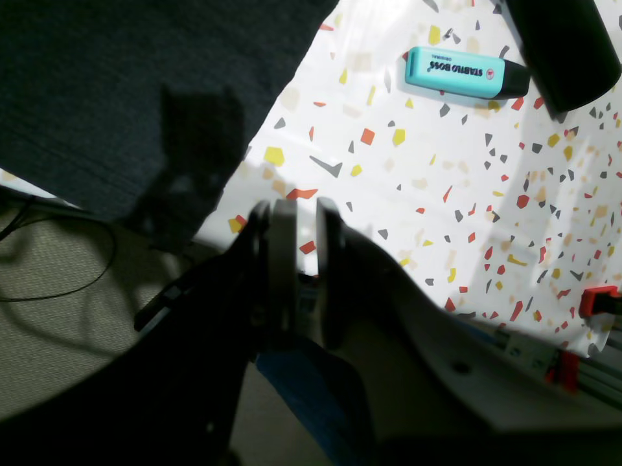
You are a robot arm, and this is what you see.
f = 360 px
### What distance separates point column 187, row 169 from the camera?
18.7 cm

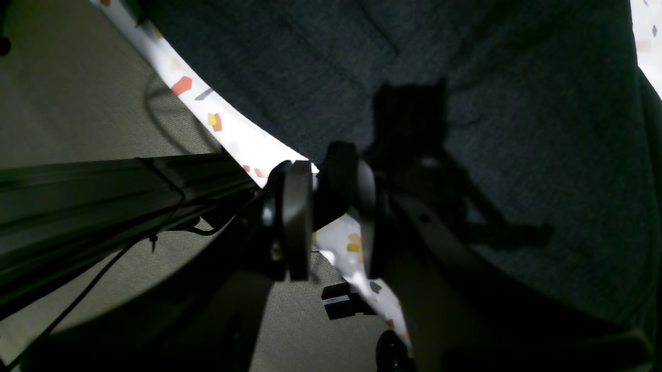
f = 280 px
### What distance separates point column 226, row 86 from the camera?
17.5 cm

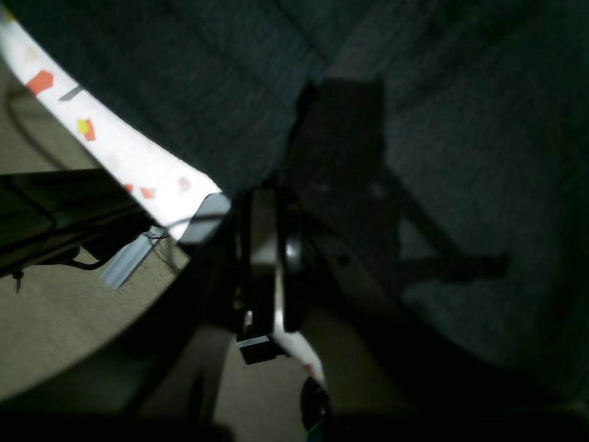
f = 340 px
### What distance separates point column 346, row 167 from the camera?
16.1 cm

